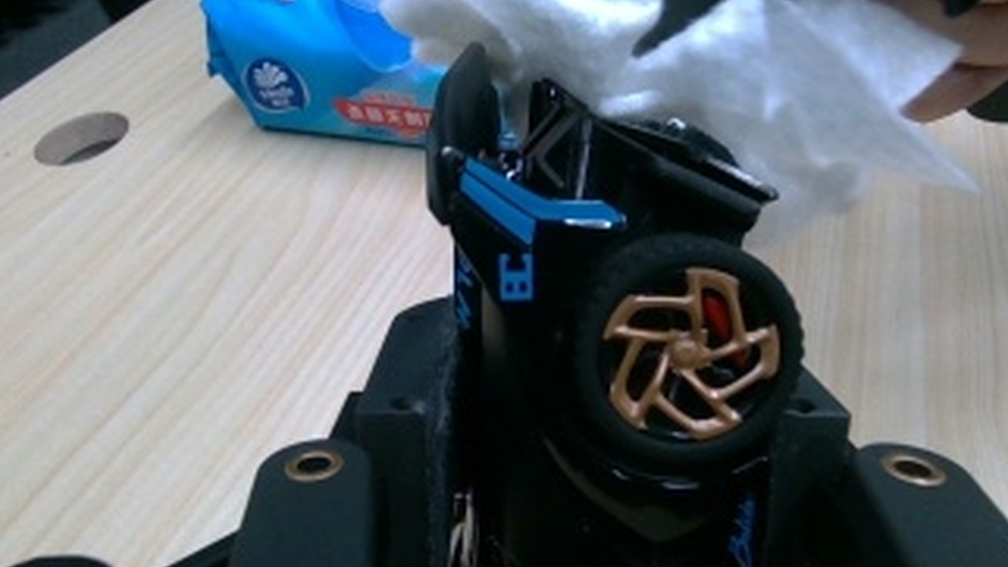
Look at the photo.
Give your best guess for how wide the bronze-spoked wheel at pixel column 687, row 349 is.
For the bronze-spoked wheel at pixel column 687, row 349, the width is 25 millimeters.

i need the depth for the wipe at pixel column 568, row 23
From the viewpoint of this photo, the wipe at pixel column 568, row 23 is 84 millimeters away.

Give me the depth of the bronze-spoked wheel at pixel column 687, row 349.
The estimated depth of the bronze-spoked wheel at pixel column 687, row 349 from the camera is 71 millimeters.

